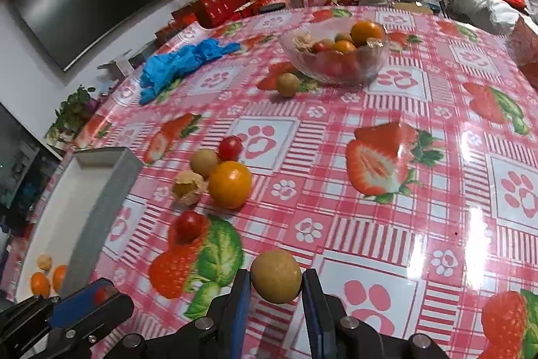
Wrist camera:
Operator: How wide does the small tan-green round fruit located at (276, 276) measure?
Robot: 1.0 in
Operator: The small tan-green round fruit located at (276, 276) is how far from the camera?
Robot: 4.3 in
